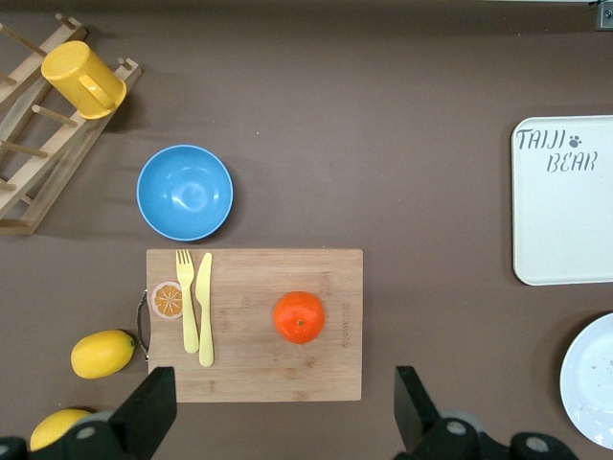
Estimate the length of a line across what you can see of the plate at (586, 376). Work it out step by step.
True size ≈ 17.2 cm
Edges: (586, 328), (586, 436)
Size in pixels = 436 - 328 = 108 px
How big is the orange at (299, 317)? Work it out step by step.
True size ≈ 7.2 cm
Edges: (299, 291), (299, 343)
Size in pixels = 343 - 291 = 52 px
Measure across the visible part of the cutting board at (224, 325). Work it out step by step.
True size ≈ 32.5 cm
Edges: (150, 325), (361, 325)
Size in pixels = 361 - 150 = 211 px
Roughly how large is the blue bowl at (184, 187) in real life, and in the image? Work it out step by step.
True size ≈ 13.8 cm
Edges: (185, 145), (185, 241)
Size in pixels = 241 - 145 = 96 px
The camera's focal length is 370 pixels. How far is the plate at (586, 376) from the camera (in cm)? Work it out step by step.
Distance from the camera = focal length * true size / size in pixels = 370 * 17.2 / 108 = 58.9 cm
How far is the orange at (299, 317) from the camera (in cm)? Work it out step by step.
Distance from the camera = focal length * true size / size in pixels = 370 * 7.2 / 52 = 51.2 cm
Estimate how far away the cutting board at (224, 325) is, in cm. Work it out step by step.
Distance from the camera = focal length * true size / size in pixels = 370 * 32.5 / 211 = 57.0 cm
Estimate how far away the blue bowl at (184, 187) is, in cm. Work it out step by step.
Distance from the camera = focal length * true size / size in pixels = 370 * 13.8 / 96 = 53.2 cm
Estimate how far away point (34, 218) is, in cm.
55.8
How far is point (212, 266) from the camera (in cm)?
56.8
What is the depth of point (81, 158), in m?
0.568
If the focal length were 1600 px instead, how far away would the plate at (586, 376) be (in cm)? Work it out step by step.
Distance from the camera = focal length * true size / size in pixels = 1600 * 17.2 / 108 = 254.8 cm
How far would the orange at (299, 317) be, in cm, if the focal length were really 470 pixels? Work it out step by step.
Distance from the camera = focal length * true size / size in pixels = 470 * 7.2 / 52 = 65.1 cm
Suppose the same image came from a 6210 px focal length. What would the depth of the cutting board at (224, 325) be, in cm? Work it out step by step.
Distance from the camera = focal length * true size / size in pixels = 6210 * 32.5 / 211 = 956.5 cm
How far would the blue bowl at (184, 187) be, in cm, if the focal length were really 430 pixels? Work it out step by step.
Distance from the camera = focal length * true size / size in pixels = 430 * 13.8 / 96 = 61.8 cm
